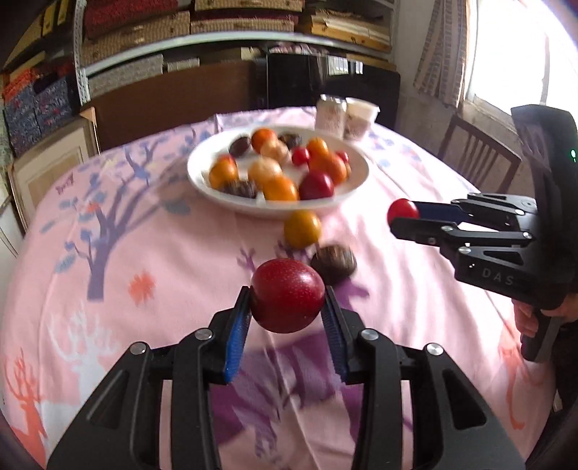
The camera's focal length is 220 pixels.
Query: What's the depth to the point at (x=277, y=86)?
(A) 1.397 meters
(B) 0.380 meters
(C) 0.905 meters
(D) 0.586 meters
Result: (C)
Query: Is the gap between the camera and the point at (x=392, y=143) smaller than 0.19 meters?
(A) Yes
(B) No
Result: (B)
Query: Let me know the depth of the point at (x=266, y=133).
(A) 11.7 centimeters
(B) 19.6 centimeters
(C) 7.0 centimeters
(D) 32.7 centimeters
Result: (D)
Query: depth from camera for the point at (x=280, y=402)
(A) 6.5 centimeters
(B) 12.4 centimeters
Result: (B)
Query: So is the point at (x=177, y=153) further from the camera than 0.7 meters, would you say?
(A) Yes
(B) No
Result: (B)
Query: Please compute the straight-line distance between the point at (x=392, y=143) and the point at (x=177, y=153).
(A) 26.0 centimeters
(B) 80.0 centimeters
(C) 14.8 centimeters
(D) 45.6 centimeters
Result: (D)
